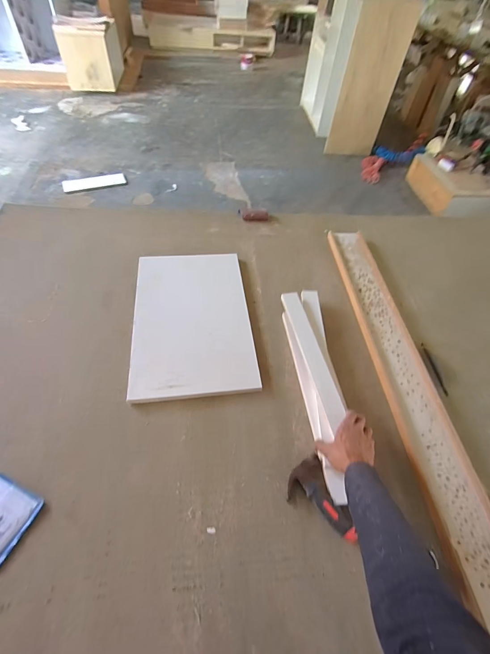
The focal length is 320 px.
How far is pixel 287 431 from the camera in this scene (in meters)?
0.707

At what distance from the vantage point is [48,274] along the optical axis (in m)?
0.928

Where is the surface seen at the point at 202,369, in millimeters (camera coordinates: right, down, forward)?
(-103, 102, 769)

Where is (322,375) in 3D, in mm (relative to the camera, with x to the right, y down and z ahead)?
(178, 111, 733)

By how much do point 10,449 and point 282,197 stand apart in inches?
97.30

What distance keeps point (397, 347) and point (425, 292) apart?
0.298 meters

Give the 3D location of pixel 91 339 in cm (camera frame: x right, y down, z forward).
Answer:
(-39.1, 3.1, 81.5)

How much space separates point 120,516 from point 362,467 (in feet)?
1.454

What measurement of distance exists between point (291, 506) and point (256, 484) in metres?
0.076

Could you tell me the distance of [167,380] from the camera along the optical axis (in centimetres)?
74.0

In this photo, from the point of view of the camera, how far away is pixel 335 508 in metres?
0.606

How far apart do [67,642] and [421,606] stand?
0.511m

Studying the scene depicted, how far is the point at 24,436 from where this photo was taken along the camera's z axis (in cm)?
66.2

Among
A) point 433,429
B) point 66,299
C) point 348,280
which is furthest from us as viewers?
point 348,280

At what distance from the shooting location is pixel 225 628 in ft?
1.640

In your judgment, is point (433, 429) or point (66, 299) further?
point (66, 299)

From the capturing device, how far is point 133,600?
51.9cm

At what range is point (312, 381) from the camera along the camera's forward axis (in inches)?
28.88

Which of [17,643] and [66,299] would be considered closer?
[17,643]

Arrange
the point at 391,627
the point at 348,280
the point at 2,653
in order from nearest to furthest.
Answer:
1. the point at 391,627
2. the point at 2,653
3. the point at 348,280

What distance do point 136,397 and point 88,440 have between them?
0.406 feet

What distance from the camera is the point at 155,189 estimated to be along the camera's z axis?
2.481 metres

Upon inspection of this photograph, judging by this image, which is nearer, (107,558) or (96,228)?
(107,558)
